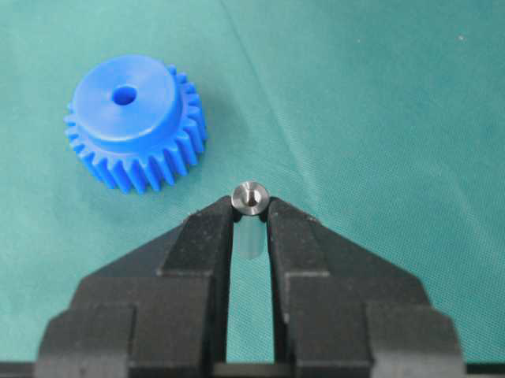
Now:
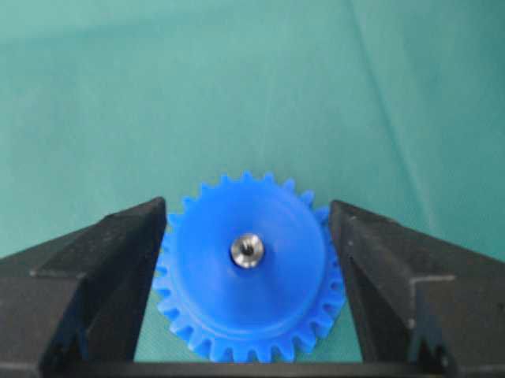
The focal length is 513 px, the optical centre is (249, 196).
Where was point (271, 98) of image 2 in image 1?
[152, 23]
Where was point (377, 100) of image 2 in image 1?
[228, 15]
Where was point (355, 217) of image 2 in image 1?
on the gripper
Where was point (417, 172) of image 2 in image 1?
[257, 56]
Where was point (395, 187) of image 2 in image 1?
[242, 67]
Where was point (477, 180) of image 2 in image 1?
[299, 56]
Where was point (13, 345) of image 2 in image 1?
on the gripper
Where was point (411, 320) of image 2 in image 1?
on the gripper
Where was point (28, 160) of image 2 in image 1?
out of view
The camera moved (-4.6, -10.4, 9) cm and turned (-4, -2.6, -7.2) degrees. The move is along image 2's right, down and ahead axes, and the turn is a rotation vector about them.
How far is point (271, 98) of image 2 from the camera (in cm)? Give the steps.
In image 1: (152, 23)
Lens distortion: small
Without the rotation = (152, 23) rotated by (4, 2.6, 7.2) degrees = (199, -26)
Parallax in y = -26 - 98 = -124 px
Pixels from centre = -26 - 196 = -222 px
Depth = (focal length * move down - pixels from centre * move ahead) / parallax = (513 * (-10.4) - (-222) * 9) / (-124) = (-5335.2 - (-1998)) / (-124) = -3337.2 / (-124) = 26.9 cm
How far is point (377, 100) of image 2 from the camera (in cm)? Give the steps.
In image 1: (228, 15)
Lens distortion: small
Without the rotation = (228, 15) rotated by (4, 2.6, 7.2) degrees = (277, -26)
Parallax in y = -26 - 100 = -126 px
Pixels from centre = -26 - 196 = -222 px
Depth = (focal length * move down - pixels from centre * move ahead) / parallax = (513 * (-10.4) - (-222) * 9) / (-126) = (-5335.2 - (-1998)) / (-126) = -3337.2 / (-126) = 26.5 cm
